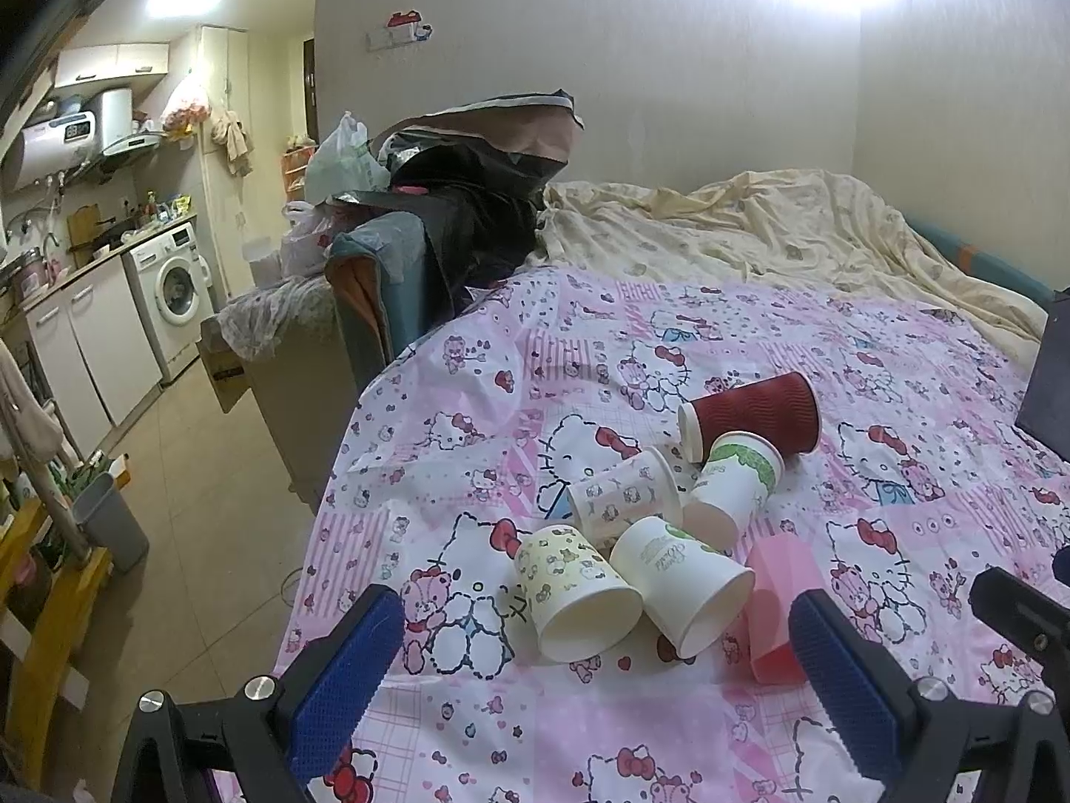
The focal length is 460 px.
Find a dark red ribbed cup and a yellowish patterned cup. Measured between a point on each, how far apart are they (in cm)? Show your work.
Dark red ribbed cup: at (754, 422), depth ≈ 40.6 cm
Yellowish patterned cup: at (573, 599), depth ≈ 24.8 cm
Offset across the image ≈ 19.6 cm
Depth offset = 40.6 - 24.8 = 15.8 cm
Straight-line distance = √(offset across the image² + depth offset²) = √(19.6² + 15.8²) = 25.2 cm
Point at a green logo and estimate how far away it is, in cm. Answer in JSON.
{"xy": [684, 585], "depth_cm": 26.1}
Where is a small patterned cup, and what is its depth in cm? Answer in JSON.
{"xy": [630, 493], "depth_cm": 32.5}
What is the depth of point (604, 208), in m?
1.302
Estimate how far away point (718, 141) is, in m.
1.361
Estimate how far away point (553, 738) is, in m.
0.234
